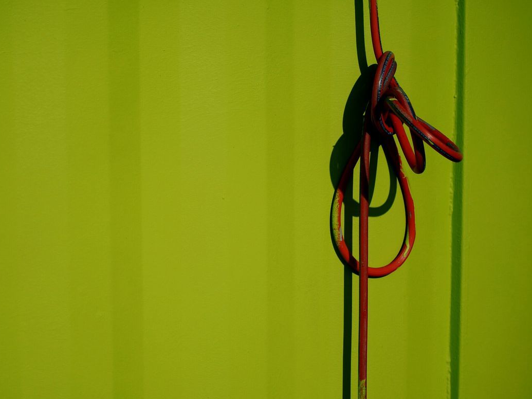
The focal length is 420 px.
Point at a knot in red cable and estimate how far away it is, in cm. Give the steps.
Pixel: (405, 113)
Opposite edges: (375, 69), (453, 161)
Size in the image = √((453 - 375)² + (161 - 69)²) = 121 px
Actual size ≈ 13.0 cm
Depth = focal length × actual size / size in the image = 420 × 13.0 / 121 = 45.1 cm
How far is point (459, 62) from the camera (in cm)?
54.4
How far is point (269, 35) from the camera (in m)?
0.484
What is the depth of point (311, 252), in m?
0.509
